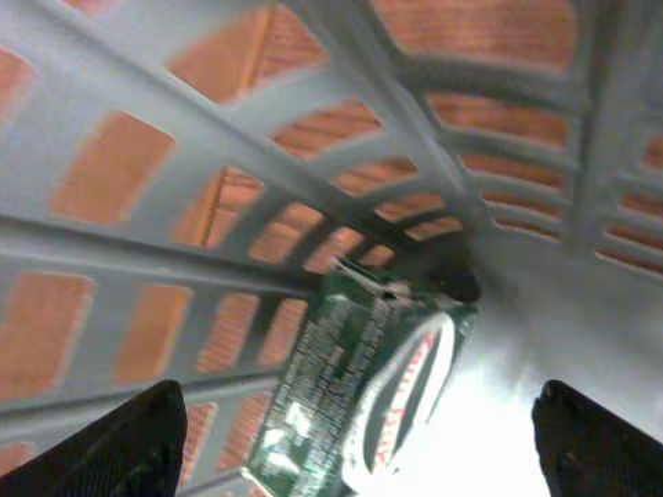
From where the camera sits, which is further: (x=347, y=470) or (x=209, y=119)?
(x=347, y=470)

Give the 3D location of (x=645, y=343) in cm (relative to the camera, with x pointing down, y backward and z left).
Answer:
(2.8, -12.8, -9.4)

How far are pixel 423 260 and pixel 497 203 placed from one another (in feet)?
0.151

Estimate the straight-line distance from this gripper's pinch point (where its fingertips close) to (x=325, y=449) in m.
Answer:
0.022

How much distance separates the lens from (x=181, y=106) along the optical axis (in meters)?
0.071

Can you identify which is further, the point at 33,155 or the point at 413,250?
the point at 413,250

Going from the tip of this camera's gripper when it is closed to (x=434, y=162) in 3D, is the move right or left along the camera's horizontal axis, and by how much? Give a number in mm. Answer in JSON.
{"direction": "right", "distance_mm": 18}

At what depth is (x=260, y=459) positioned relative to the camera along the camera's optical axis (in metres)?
0.117

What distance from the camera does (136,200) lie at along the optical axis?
79 millimetres

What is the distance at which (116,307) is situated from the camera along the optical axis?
88 millimetres

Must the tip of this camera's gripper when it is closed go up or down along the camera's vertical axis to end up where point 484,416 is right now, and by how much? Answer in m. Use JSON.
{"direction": "down", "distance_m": 0.023}

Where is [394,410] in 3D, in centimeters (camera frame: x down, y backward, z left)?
(4.6, -12.7, -1.8)

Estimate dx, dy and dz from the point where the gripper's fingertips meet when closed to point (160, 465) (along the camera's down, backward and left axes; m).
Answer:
(0.009, 0.005, 0.038)

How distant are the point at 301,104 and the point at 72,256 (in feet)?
0.152

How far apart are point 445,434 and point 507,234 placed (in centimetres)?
7.3

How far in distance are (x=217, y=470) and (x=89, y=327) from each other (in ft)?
0.236

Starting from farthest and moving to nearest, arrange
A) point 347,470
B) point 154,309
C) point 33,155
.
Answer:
point 347,470
point 154,309
point 33,155

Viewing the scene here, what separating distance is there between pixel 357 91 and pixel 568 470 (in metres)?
0.074

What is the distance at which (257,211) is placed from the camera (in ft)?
0.331

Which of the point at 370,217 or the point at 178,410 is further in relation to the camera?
the point at 370,217

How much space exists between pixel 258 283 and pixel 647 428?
12.3cm

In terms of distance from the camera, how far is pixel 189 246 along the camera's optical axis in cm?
9.5

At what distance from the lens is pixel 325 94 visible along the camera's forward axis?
7.6 centimetres

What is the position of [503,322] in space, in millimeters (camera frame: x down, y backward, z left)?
(25, -149, -58)

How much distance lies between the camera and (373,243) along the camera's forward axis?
14.1cm

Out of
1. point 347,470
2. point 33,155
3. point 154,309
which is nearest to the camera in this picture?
point 33,155

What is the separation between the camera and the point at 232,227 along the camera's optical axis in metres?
0.100
